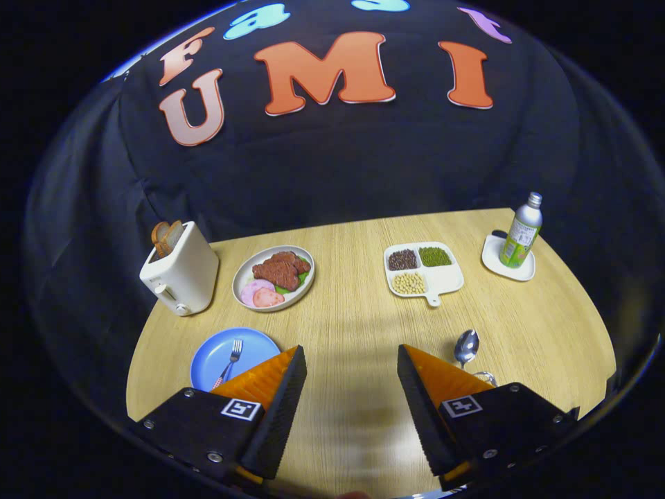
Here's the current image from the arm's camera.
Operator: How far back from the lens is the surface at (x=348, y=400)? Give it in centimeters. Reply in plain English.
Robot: Looks like 27.2 centimetres.
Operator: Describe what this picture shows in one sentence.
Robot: A fisheye view shows an open gripper over a wooden table set with a white toaster, plates of food, a blue plate with a fork, a bottle and a spoon, in front of a dark cloth with large colourful letters.
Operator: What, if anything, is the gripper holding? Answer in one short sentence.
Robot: The gripper is open and holding nothing.
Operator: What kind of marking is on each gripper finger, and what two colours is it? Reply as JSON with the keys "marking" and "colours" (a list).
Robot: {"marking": "square fiducial tag", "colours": ["black", "white"]}
